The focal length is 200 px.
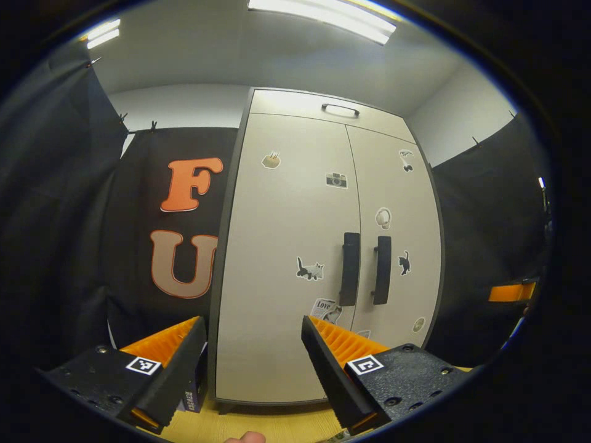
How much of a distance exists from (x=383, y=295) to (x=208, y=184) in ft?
2.528

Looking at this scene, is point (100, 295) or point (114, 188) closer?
point (100, 295)

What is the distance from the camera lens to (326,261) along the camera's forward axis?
34.4 cm

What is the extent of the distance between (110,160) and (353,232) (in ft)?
3.245

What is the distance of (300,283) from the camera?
1.065ft

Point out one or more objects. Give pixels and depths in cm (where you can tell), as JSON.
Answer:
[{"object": "pale cabinet", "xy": [287, 246], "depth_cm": 33.8}, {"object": "small box", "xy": [192, 394]}]

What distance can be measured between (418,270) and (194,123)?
1326 millimetres

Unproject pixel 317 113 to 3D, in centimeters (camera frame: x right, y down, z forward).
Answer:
(7.6, -33.4, 46.6)

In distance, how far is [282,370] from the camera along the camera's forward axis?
27.6cm

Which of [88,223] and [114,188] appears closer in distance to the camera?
[88,223]

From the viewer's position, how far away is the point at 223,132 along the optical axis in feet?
2.870

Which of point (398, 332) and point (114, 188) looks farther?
point (114, 188)

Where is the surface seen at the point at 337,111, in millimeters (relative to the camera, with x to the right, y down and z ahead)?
(141, -358, 483)

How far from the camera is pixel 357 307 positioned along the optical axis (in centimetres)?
33.7

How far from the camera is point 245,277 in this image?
1.011 ft

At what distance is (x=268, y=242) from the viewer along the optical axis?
333 mm

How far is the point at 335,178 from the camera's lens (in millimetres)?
399

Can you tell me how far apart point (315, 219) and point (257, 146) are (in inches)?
8.51
